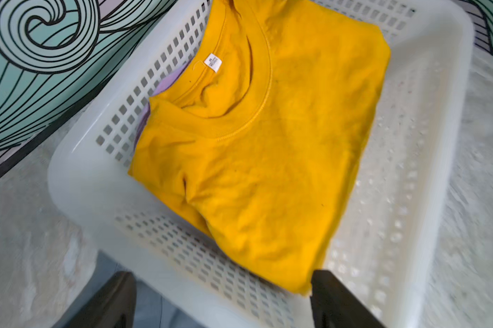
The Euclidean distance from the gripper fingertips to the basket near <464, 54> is 28.5 centimeters.
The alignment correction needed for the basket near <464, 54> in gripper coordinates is 22.2 centimeters right and 6.0 centimeters up.
